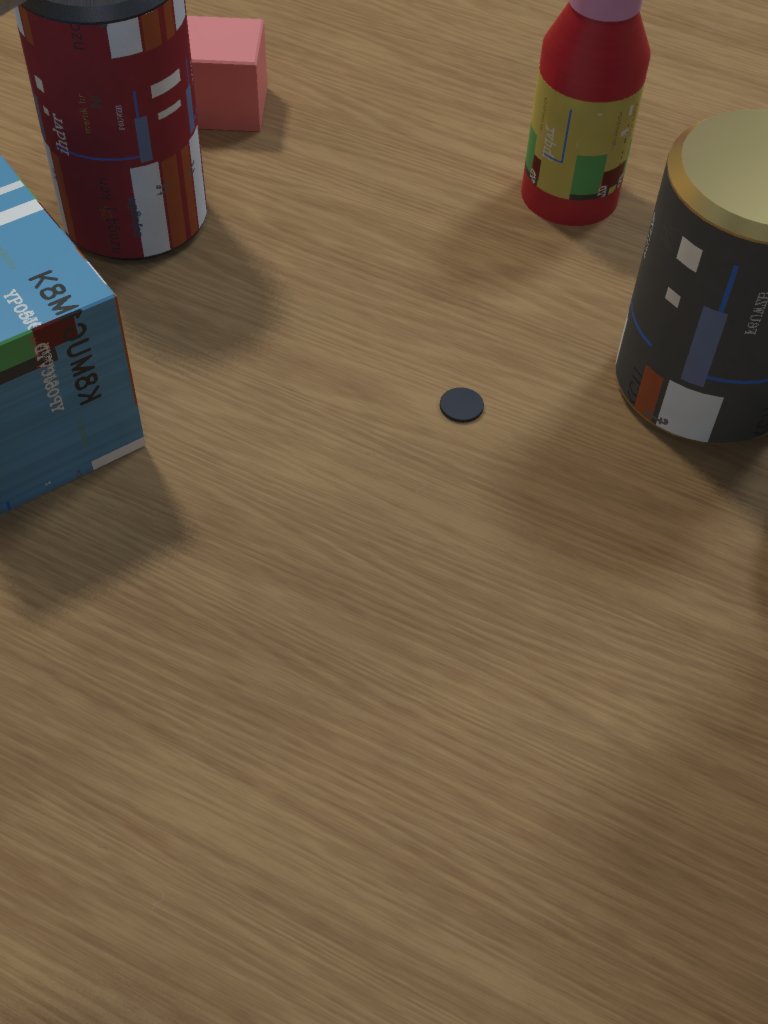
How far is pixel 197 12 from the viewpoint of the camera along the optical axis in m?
0.67

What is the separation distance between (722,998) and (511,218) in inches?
13.98

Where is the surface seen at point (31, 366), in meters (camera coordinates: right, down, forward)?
(-0.121, -0.050, 0.420)

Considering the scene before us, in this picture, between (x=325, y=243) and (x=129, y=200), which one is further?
(x=325, y=243)

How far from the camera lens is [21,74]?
2.078 feet

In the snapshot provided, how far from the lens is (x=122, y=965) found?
14.30 inches

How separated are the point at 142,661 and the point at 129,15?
0.24m

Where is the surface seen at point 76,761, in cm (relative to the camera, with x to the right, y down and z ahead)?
(-10.1, 8.2, 40.2)

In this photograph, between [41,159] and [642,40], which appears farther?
[41,159]

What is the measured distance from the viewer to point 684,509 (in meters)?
0.47

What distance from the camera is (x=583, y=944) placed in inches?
14.61

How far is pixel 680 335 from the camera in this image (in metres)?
0.45

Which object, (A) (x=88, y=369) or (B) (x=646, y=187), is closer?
(A) (x=88, y=369)

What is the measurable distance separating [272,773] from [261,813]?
14mm

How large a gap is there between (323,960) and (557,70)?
366mm

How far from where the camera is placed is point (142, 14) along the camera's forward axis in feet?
1.51

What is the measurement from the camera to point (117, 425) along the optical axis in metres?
0.47
